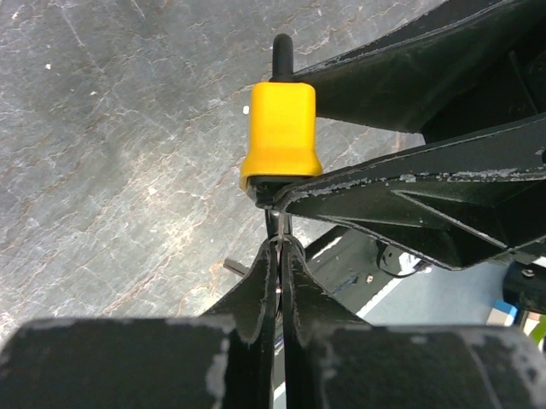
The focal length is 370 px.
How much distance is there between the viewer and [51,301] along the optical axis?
244 millimetres

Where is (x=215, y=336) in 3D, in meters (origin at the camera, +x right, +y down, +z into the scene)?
(-0.005, 0.012, 0.033)

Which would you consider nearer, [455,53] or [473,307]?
[455,53]

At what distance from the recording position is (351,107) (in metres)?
0.151

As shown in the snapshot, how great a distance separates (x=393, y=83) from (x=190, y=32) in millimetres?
172

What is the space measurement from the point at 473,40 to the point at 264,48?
0.197 metres

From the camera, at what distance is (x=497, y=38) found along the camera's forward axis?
0.125 metres

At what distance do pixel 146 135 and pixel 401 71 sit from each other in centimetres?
18.1

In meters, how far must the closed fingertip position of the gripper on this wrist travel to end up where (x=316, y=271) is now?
0.250

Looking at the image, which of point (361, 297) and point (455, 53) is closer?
point (455, 53)

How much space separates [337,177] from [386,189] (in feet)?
0.052

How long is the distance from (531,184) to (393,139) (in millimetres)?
315

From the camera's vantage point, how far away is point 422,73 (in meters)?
0.137

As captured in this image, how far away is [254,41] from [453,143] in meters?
0.224

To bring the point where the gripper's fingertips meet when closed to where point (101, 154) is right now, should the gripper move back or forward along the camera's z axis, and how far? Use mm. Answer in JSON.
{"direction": "forward", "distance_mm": 93}

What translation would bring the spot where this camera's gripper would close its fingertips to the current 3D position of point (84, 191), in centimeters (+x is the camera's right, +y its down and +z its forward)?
(-12.4, -2.7, 9.1)

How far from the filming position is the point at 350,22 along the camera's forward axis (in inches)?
13.41

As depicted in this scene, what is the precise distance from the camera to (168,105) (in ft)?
0.852

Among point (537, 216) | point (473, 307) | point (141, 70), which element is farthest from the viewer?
point (473, 307)

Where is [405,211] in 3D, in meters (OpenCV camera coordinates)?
(0.048, 0.003, 0.131)

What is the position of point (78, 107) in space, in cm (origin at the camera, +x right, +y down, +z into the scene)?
(-11.8, -5.9, 22.8)

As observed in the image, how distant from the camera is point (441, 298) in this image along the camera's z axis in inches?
22.89

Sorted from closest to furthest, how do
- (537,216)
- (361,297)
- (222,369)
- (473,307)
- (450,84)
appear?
1. (222,369)
2. (537,216)
3. (450,84)
4. (361,297)
5. (473,307)

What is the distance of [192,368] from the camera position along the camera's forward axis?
31 mm

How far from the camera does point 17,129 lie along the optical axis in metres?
0.213

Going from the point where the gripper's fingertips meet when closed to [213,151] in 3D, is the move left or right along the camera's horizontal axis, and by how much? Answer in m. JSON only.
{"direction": "left", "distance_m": 0.049}

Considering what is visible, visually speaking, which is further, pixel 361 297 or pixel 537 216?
pixel 361 297
